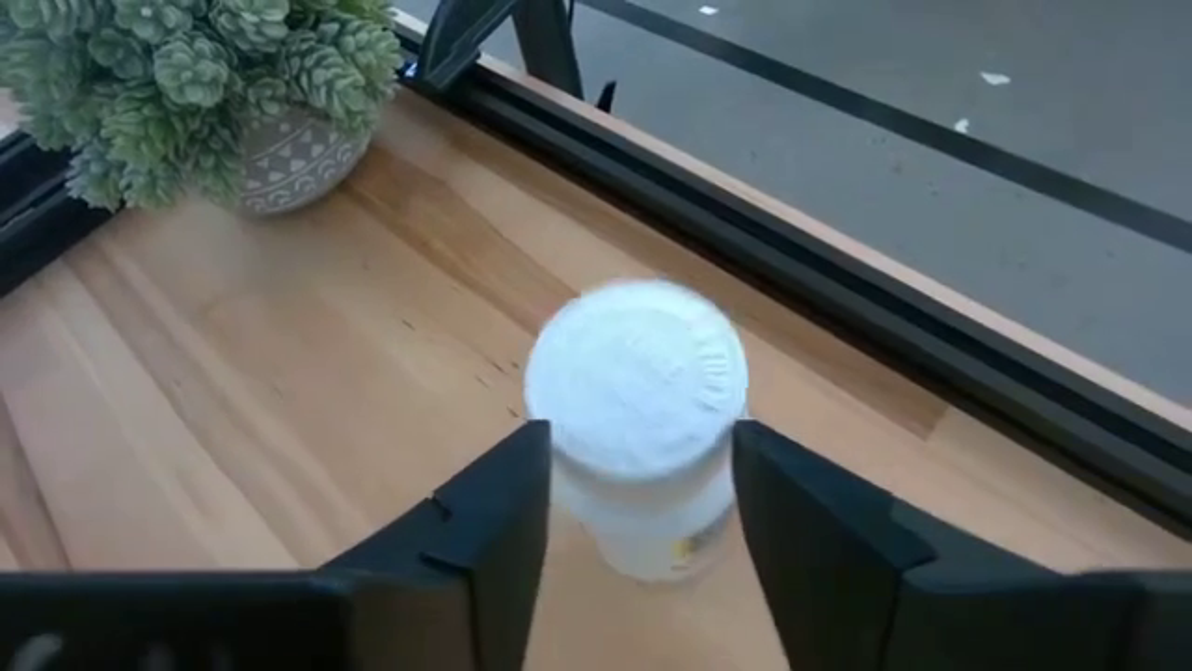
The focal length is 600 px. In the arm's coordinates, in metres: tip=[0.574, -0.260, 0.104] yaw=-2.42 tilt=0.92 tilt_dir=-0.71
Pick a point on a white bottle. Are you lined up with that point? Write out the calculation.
White bottle: at (636, 371)
Where the gripper would land, going straight down: (652, 447)
Gap right in the image ≈ -0.002 m
Gap up in the image ≈ 0.015 m
Image right, in the arm's axes = (cos(yaw), sin(yaw)) = (cos(-2.42), sin(-2.42)) = (-0.751, -0.661)
Image up, in the arm's axes = (-sin(yaw), cos(yaw)) = (0.661, -0.751)
Move = gap right · image right + gap up · image up = -0.002 · (-0.751, -0.661) + 0.015 · (0.661, -0.751) = (0.011, -0.010) m
Target = tip + move = (0.574, -0.260) + (0.011, -0.010) = (0.585, -0.270) m
Distance to move = √(0.011² + (-0.010)²) = 0.015 m
Lined up (within 0.02 m)? 0.015 < 0.02, so yes
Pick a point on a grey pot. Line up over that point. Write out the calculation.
Grey pot: at (300, 155)
Where the gripper would land, going straight down: (652, 447)
Gap right in the image ≈ -0.142 m
Gap up in the image ≈ 0.152 m
Image right, in the arm's axes = (cos(yaw), sin(yaw)) = (cos(-2.42), sin(-2.42)) = (-0.751, -0.661)
Image up, in the arm's axes = (-sin(yaw), cos(yaw)) = (0.661, -0.751)
Move = gap right · image right + gap up · image up = -0.142 · (-0.751, -0.661) + 0.152 · (0.661, -0.751) = (0.207, -0.020) m
Target = tip + move = (0.574, -0.260) + (0.207, -0.020) = (0.781, -0.280) m
Distance to move = √(0.207² + (-0.020)²) = 0.208 m
Lined up before moving (within 0.02 m)? 0.208 ≥ 0.02, so no
